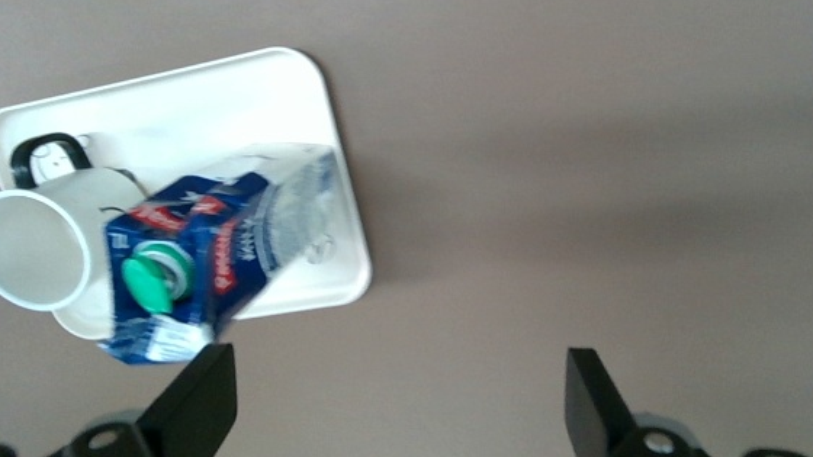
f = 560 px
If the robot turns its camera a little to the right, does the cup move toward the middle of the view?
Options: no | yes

no

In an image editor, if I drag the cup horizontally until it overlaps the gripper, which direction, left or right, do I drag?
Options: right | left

right

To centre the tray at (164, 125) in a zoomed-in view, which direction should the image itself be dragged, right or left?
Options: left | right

right

